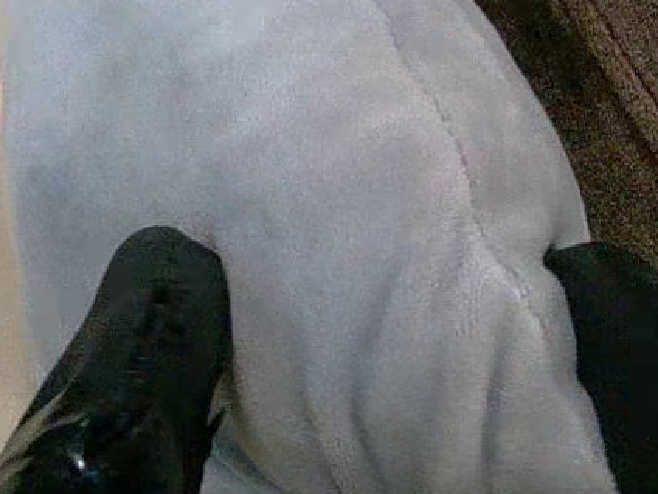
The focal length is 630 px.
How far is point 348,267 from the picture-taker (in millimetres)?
80

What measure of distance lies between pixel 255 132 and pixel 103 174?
4.1cm

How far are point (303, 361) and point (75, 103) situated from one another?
7.1 centimetres

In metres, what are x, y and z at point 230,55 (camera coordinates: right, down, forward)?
(-0.014, -0.028, 0.091)

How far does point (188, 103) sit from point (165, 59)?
0.01 metres

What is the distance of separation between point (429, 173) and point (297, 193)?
1.7 cm

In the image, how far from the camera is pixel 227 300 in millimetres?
90

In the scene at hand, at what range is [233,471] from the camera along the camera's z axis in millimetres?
114

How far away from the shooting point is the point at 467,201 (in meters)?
0.08

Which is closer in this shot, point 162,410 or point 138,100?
point 162,410

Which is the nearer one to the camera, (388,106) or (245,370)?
(388,106)

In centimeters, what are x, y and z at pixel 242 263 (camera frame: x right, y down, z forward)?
(-1.2, 0.2, 8.9)

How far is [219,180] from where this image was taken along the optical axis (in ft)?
0.29

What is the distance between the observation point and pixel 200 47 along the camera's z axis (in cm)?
9.5

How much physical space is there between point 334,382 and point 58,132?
0.262ft

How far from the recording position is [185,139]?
9.5 cm

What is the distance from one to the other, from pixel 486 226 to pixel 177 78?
53 millimetres

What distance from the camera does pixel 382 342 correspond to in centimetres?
7.7

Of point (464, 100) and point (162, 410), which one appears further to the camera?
point (464, 100)

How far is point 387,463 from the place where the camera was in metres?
0.08

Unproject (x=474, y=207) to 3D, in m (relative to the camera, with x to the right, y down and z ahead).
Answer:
(0.018, -0.005, 0.079)
